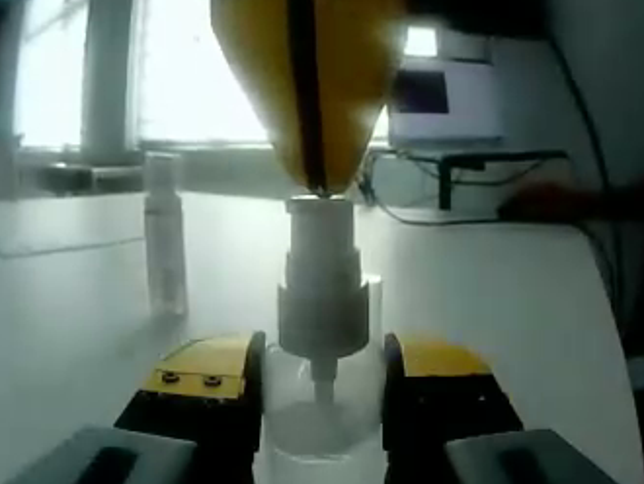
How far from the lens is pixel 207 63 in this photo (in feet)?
5.658

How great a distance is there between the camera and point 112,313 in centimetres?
29.9

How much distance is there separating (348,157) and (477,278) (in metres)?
0.353

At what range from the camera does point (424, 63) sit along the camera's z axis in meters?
0.945

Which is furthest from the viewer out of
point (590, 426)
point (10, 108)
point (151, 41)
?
point (10, 108)

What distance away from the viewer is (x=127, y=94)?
81.93 inches

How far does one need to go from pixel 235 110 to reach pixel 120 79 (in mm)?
994

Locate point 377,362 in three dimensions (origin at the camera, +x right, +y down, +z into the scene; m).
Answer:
(0.014, 0.031, 0.103)

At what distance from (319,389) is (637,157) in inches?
43.61

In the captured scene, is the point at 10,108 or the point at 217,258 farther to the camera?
the point at 10,108

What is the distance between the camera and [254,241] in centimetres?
61.3

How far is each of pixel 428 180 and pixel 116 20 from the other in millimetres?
2190

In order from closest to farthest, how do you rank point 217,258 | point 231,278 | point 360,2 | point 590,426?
point 360,2
point 590,426
point 231,278
point 217,258

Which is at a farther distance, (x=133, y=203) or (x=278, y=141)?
(x=133, y=203)

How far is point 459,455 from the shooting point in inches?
2.39

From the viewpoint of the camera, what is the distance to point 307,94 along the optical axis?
86 millimetres

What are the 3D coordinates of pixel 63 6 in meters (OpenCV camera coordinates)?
(-2.090, -1.774, 2.459)

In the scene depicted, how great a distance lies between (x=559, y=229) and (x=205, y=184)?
1.542 metres

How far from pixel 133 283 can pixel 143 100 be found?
1977mm

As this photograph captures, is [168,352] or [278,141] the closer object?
[278,141]

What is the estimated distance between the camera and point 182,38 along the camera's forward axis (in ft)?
5.851

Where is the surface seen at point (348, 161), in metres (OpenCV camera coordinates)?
(0.006, -0.018, 0.090)

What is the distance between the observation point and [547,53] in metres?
0.939
